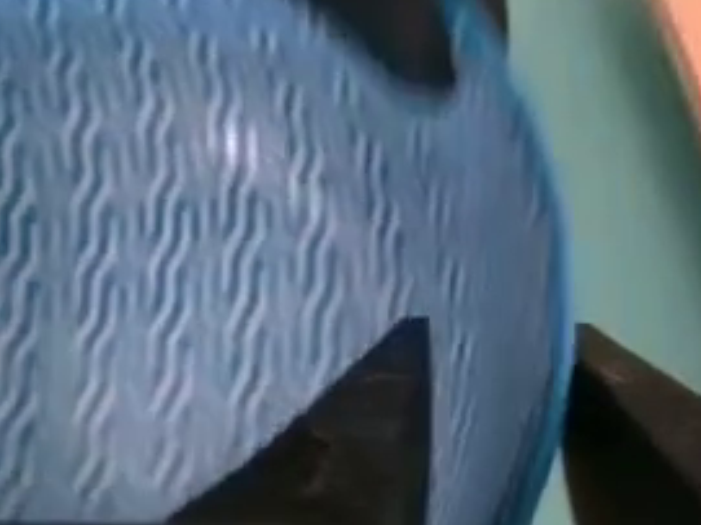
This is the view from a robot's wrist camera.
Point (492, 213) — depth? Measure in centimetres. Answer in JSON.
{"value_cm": 11.7}
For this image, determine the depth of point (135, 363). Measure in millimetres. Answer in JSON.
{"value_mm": 144}
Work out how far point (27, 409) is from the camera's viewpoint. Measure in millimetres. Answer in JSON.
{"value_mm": 145}
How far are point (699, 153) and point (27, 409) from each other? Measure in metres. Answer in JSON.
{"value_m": 0.311}
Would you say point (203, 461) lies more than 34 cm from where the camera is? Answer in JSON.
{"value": false}
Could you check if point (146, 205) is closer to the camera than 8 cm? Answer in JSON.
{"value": false}
